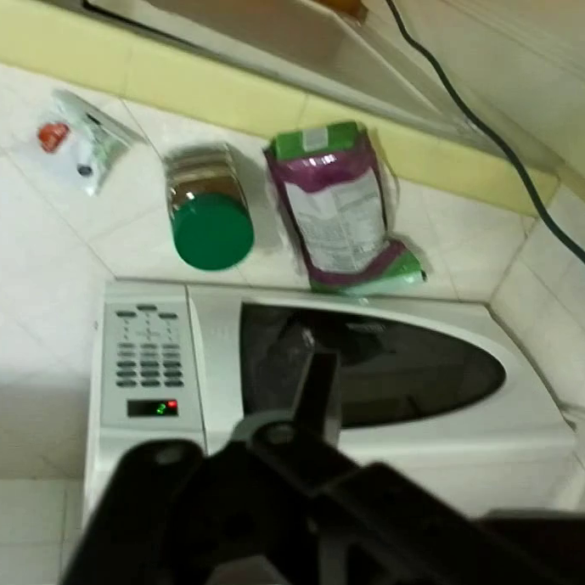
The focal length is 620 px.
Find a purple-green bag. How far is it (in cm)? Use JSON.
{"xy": [334, 213], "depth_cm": 61.3}
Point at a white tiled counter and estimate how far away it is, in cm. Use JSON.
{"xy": [25, 255], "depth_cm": 60.4}
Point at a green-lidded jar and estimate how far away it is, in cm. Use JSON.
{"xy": [211, 230], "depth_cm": 51.8}
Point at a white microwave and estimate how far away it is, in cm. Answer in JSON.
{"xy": [391, 449], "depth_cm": 54.6}
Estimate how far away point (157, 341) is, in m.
0.566
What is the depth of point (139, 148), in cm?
58.0
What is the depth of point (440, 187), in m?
0.689
